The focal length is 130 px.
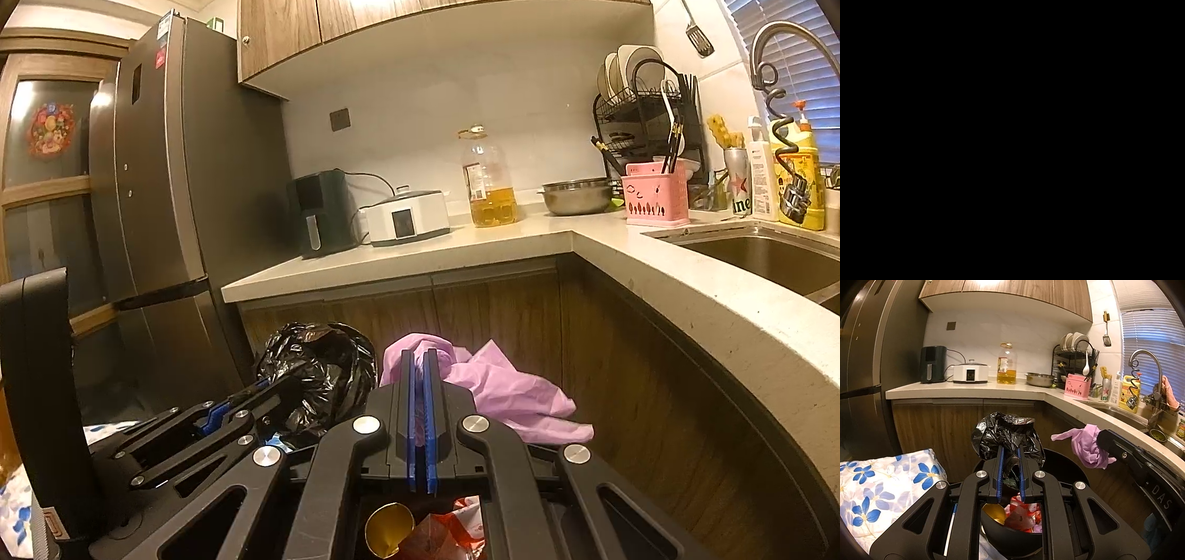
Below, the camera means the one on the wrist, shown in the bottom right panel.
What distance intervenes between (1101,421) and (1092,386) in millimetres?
763

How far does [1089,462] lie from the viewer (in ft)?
0.367

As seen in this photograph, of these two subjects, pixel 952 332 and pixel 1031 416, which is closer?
pixel 1031 416

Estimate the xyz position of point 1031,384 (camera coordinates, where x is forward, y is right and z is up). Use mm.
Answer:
(1090, 173, 276)

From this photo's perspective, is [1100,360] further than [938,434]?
Yes

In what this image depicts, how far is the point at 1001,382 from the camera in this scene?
39.90 inches

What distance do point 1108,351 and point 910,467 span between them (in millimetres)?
1353

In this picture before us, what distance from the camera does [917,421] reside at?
2.098ft

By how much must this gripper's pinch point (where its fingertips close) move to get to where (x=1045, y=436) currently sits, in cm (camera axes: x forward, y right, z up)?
(61.7, 20.2, -7.6)

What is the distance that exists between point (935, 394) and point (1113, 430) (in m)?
0.768

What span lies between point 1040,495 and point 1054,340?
1.467 metres

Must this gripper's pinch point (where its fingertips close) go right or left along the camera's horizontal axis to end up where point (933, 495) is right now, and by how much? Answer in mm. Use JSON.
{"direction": "left", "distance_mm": 42}

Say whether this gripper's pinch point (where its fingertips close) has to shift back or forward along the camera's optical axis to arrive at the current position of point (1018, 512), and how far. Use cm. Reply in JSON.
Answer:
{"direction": "forward", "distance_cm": 10.3}

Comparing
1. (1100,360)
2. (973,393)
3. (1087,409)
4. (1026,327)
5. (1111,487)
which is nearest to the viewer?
(1111,487)

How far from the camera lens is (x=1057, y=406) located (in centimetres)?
58.0

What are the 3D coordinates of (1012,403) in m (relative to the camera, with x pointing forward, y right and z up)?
(0.728, 0.006, 0.076)

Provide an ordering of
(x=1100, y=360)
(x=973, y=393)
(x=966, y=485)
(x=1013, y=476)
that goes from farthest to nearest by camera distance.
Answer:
(x=1100, y=360) → (x=973, y=393) → (x=1013, y=476) → (x=966, y=485)

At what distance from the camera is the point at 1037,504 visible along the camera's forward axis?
272 millimetres

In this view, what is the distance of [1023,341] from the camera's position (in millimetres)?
1122

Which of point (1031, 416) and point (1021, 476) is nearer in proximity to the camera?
point (1021, 476)

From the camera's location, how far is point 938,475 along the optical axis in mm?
288

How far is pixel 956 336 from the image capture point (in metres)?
0.975

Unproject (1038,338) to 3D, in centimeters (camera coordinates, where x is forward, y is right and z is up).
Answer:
(113.8, 27.4, 78.7)

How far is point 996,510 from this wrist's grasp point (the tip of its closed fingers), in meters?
0.245

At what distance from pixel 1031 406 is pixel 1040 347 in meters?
0.786

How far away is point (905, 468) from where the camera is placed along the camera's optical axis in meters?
0.265

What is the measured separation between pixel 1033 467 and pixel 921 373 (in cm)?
106.5
